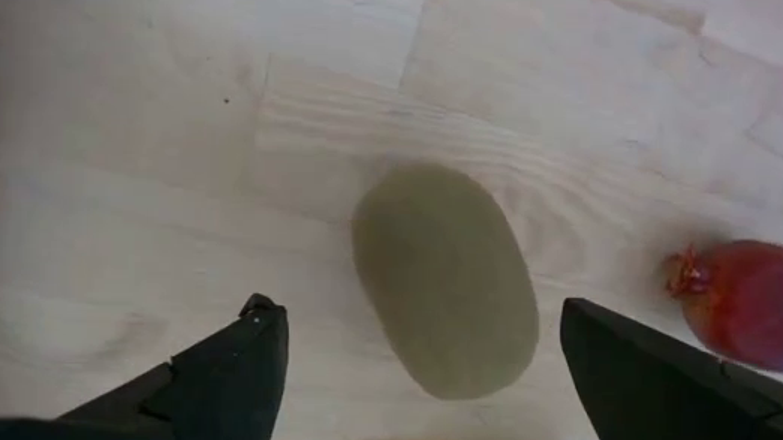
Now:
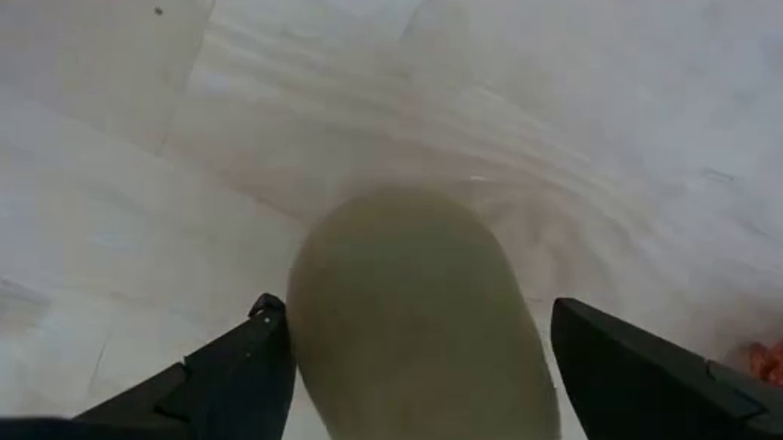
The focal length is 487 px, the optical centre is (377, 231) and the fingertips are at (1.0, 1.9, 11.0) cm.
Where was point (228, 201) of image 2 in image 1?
[292, 224]
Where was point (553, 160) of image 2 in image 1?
[516, 153]
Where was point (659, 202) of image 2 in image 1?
[593, 169]
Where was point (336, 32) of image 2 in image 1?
[352, 93]
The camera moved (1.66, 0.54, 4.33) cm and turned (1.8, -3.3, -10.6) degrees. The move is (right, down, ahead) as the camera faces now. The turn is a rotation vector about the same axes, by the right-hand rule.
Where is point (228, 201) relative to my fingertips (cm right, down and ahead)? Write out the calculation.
In image 1: (292, 224)
Lens distortion: small
With the camera's turn undone = (292, 224) rotated by (-1.8, 3.3, 10.6) degrees = (322, 226)
Parallax in x = 322 - 228 = 94 px
Pixels from centre = 322 - 377 = -55 px
Depth = (focal length * move right - pixels from centre * move ahead) / parallax = (487 * 1.66 - (-55) * 4.33) / 94 = (808.42 - (-238.15)) / 94 = 1046.57 / 94 = 11.1 cm
Right of the camera = (x - centre x) * depth / focal length = (228 - 377) * 11.1 / 487 = -3.4 cm
Down from the camera = (y - centre y) * depth / focal length = (201 - 231) * 11.1 / 487 = -0.7 cm
From the fingertips = (right, down, depth) - fingertips = (-3.4, -0.7, 11.1) - (1.0, 1.9, 11.0) = (-4.4, -2.6, 0.1) cm
Would closing now pinch that exact spot? no
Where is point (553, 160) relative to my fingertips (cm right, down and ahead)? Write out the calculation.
In image 1: (516, 153)
Lens distortion: small
With the camera's turn undone = (516, 153) rotated by (-1.8, 3.3, 10.6) degrees = (557, 197)
Parallax in y = 197 - 160 = 37 px
Pixels from centre = 197 - 231 = -34 px
Depth = (focal length * move down - pixels from centre * move ahead) / parallax = (487 * 0.54 - (-34) * 4.33) / 37 = (262.98 - (-147.22)) / 37 = 410.2 / 37 = 11.1 cm
Right of the camera = (x - centre x) * depth / focal length = (553 - 377) * 11.1 / 487 = 4.0 cm
Down from the camera = (y - centre y) * depth / focal length = (160 - 231) * 11.1 / 487 = -1.6 cm
From the fingertips = (right, down, depth) - fingertips = (4.0, -1.6, 11.1) - (1.0, 1.9, 11.0) = (3.0, -3.5, 0.1) cm
Would closing now pinch that exact spot? no
